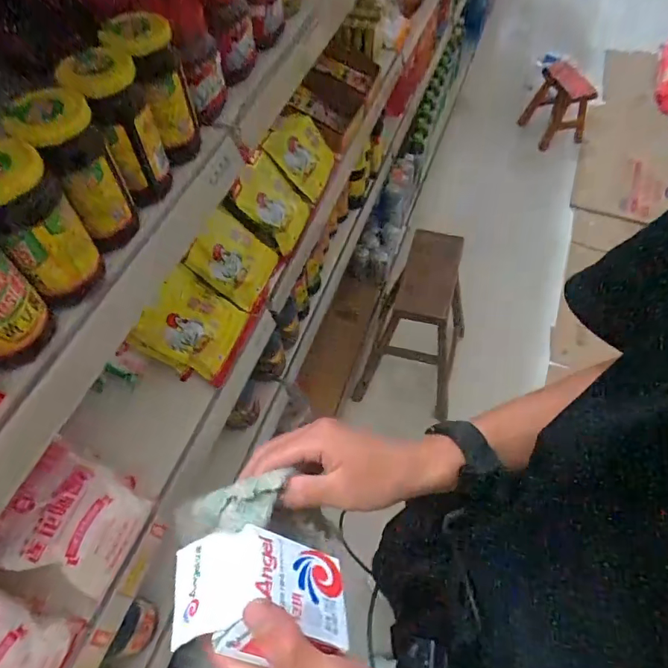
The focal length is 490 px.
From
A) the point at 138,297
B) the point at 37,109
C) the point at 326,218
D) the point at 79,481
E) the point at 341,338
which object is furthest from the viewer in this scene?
the point at 341,338

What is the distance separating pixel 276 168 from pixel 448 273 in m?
0.730

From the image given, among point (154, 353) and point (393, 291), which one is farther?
point (393, 291)

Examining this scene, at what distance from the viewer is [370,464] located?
0.347 m

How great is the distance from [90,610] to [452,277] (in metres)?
1.233

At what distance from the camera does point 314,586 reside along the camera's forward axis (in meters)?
0.278

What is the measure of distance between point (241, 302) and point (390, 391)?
1.084 metres

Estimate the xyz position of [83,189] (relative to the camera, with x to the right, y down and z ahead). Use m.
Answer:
(-0.209, -0.120, 0.407)

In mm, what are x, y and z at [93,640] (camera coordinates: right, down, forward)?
(-307, 391, 613)

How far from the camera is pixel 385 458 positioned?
35.3 cm

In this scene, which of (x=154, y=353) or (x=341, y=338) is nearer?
(x=154, y=353)

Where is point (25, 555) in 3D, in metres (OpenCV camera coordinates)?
(-0.356, 0.257, 0.556)

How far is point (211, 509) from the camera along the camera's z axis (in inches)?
12.45

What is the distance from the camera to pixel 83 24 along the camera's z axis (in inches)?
15.96

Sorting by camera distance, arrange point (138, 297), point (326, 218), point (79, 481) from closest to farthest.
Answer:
point (79, 481), point (138, 297), point (326, 218)

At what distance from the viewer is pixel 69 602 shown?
23.55 inches

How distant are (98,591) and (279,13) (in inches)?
32.28

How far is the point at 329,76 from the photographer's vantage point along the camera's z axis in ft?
3.848

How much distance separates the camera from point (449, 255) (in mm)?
1445

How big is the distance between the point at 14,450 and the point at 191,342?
29.5 cm

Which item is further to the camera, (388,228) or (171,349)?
(388,228)

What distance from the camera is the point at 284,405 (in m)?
1.177

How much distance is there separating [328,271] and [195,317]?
2.385ft
